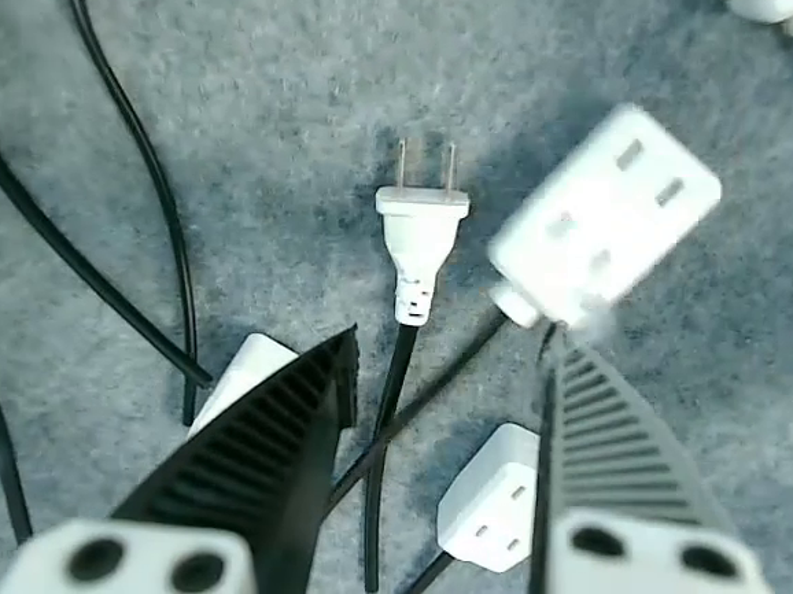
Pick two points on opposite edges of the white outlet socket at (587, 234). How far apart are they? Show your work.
True size ~ 6.2 cm
Edges: (507, 315), (679, 143)
Apparent size = sqrt((679 - 507)**2 + (315 - 143)**2) = 243 px
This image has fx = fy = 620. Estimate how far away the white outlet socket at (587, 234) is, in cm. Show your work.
Distance = focal length * true size / apparent size = 620 * 6.2 / 243 = 15.8 cm
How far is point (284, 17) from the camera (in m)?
0.157
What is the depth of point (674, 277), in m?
0.182
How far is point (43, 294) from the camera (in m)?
0.189
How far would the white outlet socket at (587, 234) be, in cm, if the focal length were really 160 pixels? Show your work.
Distance = focal length * true size / apparent size = 160 * 6.2 / 243 = 4.1 cm
